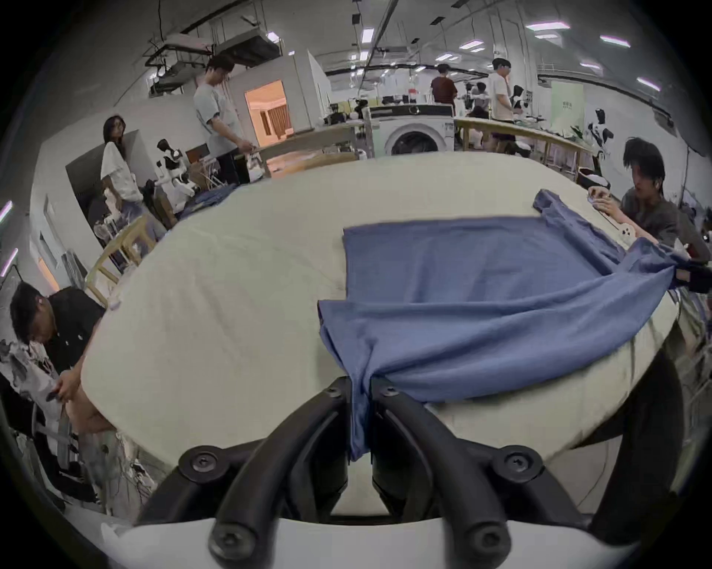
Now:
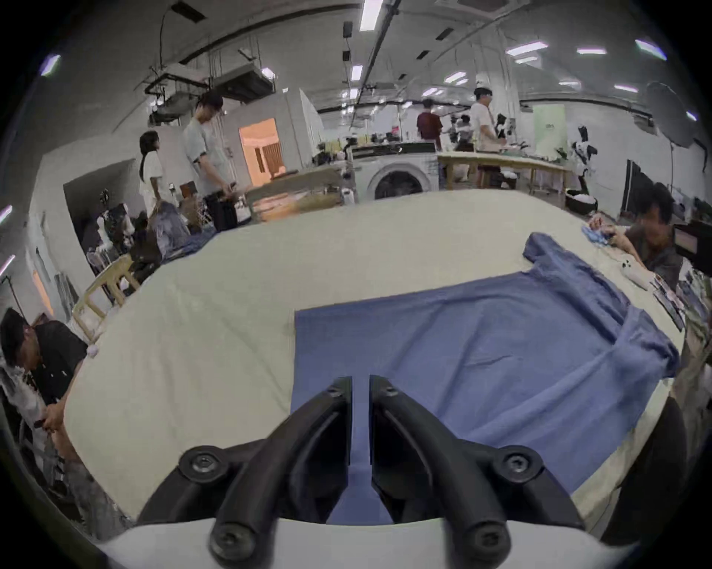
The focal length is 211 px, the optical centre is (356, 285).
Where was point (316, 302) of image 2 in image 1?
[355, 228]
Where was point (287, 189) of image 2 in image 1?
[300, 148]
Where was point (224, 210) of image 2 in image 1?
[236, 170]
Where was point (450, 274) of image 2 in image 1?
[469, 213]
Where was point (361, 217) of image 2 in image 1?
[384, 168]
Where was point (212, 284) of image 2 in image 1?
[245, 224]
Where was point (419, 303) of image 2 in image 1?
[445, 229]
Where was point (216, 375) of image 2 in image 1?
[264, 289]
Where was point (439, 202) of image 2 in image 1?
[456, 159]
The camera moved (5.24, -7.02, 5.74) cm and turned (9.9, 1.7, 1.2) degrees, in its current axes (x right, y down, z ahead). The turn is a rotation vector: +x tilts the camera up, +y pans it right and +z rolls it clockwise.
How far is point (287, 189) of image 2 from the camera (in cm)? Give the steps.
In image 1: (300, 148)
Lens distortion: too large to triangulate
Depth ≈ 136.6 cm
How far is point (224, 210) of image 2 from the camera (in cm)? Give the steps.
In image 1: (236, 170)
Lens distortion: too large to triangulate
Depth ≈ 137.1 cm
